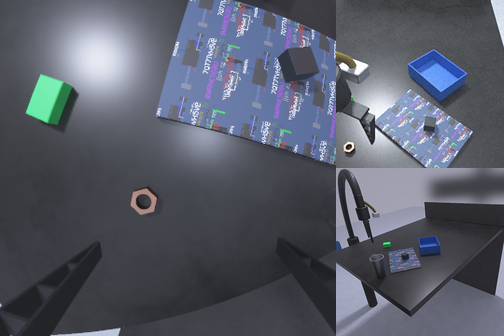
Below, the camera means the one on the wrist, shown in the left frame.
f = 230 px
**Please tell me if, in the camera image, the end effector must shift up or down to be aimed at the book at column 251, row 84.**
up

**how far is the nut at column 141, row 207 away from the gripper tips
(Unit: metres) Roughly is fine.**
about 0.13 m

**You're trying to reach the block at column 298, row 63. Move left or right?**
right

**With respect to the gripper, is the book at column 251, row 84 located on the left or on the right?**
right

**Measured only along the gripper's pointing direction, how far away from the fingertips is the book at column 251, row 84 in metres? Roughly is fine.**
about 0.12 m

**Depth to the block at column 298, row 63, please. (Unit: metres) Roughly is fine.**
about 0.20 m

